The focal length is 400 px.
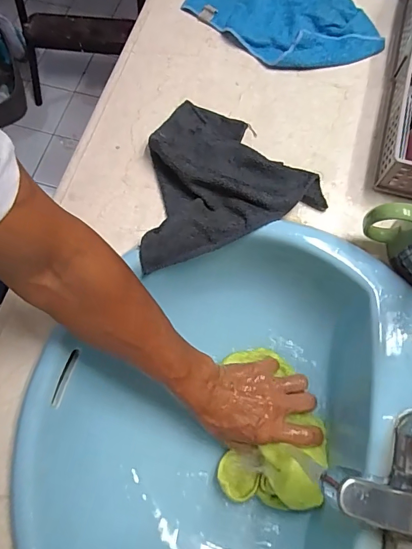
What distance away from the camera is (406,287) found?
0.43 m

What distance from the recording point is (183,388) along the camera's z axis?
0.43 metres

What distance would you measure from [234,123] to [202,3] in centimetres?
22.0

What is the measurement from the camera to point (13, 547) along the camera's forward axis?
39.7cm

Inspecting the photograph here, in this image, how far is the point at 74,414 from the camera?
451 mm

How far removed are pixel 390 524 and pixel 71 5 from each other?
2025mm

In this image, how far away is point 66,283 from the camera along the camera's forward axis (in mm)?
327

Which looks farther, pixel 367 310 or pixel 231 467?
pixel 231 467

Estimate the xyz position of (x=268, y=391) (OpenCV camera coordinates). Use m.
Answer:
(0.070, 0.129, 0.464)

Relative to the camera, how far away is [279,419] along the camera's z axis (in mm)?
459

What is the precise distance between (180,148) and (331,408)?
1.226 ft

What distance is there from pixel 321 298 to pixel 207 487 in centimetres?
26.0

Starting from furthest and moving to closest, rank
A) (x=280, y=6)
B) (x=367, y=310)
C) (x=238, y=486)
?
(x=280, y=6) → (x=238, y=486) → (x=367, y=310)

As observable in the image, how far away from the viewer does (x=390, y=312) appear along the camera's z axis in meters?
0.43

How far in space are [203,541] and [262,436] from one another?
0.457 feet

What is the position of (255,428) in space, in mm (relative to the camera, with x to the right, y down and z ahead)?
(53, 164, 453)

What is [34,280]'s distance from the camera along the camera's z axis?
31.3cm

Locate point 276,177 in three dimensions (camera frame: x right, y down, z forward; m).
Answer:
(0.083, -0.115, 0.462)

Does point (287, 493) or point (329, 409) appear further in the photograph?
point (329, 409)

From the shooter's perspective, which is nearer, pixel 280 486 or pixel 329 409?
pixel 280 486

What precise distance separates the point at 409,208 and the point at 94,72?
1460mm

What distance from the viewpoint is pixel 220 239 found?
0.45 meters

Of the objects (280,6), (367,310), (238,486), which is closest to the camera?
(367,310)
